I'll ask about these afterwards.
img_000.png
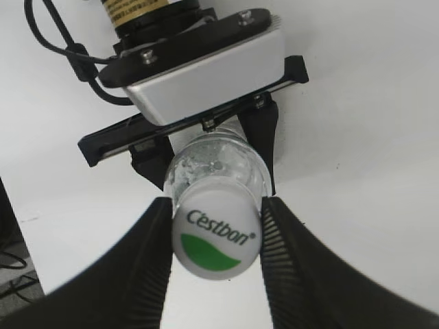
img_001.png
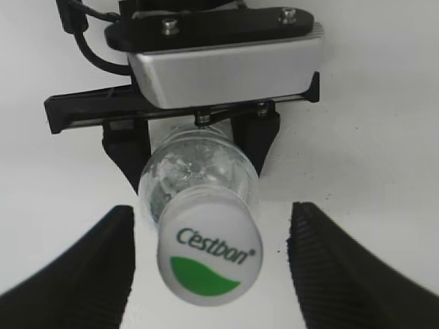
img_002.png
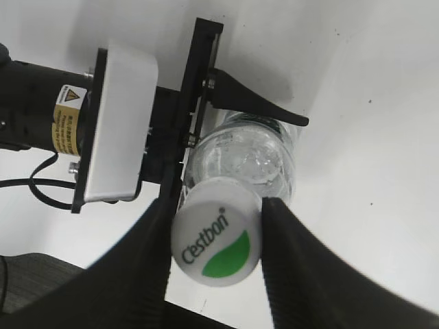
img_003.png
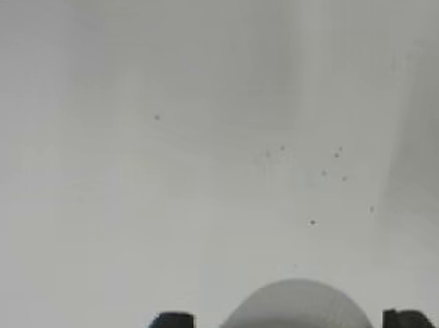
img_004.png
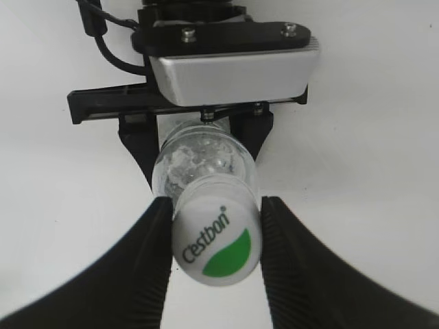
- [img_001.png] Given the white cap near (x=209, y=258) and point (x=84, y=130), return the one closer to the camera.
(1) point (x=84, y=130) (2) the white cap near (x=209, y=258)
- 2
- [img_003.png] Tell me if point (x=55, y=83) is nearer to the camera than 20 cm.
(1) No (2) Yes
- 2
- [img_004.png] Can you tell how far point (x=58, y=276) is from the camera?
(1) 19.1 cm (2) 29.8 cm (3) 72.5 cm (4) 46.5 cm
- 2
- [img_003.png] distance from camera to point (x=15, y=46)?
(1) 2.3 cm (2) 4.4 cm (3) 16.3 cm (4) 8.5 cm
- 3
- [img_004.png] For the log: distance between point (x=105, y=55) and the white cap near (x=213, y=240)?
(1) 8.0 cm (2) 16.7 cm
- 2
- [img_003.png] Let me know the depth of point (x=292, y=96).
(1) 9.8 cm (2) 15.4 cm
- 2
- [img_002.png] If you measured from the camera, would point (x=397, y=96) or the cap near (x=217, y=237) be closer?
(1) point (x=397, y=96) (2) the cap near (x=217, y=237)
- 2
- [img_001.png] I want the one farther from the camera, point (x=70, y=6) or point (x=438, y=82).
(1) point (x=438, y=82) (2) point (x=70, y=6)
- 1
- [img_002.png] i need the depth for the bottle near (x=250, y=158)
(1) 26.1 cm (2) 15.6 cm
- 2
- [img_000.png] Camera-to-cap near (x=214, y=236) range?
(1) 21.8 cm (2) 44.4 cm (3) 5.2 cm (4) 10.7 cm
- 4
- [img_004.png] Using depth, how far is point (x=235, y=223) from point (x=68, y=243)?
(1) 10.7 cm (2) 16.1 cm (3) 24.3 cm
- 3
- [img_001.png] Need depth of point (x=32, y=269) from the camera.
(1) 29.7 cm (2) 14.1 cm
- 1
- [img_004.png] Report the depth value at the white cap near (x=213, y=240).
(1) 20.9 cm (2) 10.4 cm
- 2
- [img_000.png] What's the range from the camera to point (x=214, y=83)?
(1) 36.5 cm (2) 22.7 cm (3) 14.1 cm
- 3
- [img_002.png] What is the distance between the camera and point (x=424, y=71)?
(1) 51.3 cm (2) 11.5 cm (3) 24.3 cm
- 3
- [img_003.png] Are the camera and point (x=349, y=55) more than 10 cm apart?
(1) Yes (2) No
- 1
